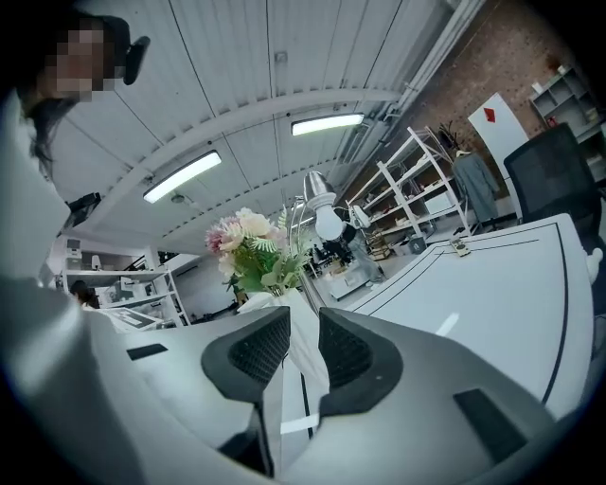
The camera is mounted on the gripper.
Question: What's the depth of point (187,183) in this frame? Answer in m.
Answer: 1.825 m.

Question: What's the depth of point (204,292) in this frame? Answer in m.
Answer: 4.107 m.

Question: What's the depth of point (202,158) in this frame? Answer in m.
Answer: 1.280 m.

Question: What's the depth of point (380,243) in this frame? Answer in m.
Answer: 3.609 m.

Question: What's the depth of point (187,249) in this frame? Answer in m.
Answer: 3.531 m.

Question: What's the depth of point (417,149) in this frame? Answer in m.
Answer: 2.008 m.

